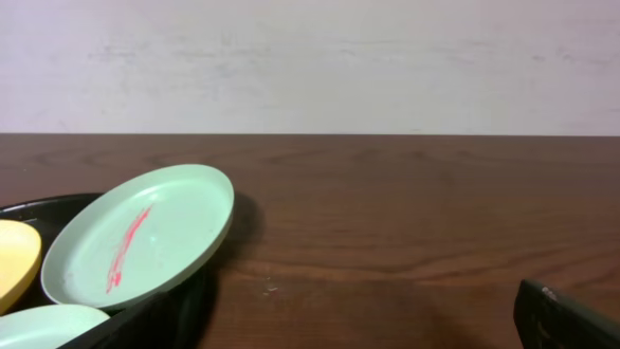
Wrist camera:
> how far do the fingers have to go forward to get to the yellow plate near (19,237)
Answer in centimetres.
Roughly 22.5 centimetres ahead of the tips.
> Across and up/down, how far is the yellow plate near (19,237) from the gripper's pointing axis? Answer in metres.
It's 0.328 metres to the left and 0.120 metres down.
